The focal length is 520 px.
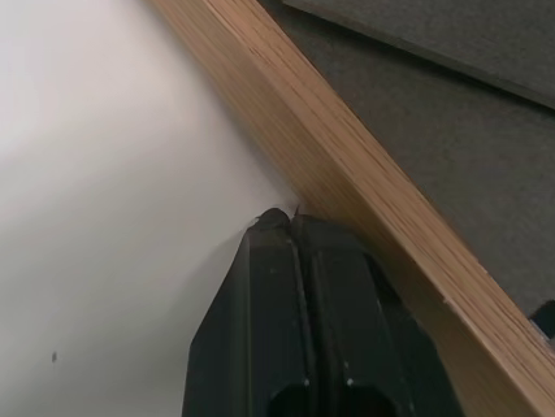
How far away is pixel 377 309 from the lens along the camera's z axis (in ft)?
0.220

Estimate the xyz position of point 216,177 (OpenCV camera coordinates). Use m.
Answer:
(-0.013, -0.007, 0.108)

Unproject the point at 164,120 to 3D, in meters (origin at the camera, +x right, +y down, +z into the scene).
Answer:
(-0.025, -0.019, 0.111)

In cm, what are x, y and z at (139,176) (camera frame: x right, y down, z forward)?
(-2.9, -0.7, 10.5)

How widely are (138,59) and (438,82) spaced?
2.61 inches

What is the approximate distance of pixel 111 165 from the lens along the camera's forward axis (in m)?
0.105

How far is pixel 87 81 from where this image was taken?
0.111 meters

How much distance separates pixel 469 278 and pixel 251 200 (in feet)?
0.147

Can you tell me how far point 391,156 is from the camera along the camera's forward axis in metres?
0.097

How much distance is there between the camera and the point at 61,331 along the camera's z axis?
3.55 inches

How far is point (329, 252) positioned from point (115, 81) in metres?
0.067

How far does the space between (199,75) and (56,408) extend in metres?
0.074

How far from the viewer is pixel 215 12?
0.302 feet

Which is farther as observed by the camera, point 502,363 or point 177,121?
point 177,121

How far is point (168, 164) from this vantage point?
10.7 cm

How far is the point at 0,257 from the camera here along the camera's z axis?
3.70 inches

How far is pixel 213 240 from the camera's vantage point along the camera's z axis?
0.336 feet

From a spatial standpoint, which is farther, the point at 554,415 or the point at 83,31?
the point at 83,31

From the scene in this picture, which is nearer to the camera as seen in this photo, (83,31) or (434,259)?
(434,259)
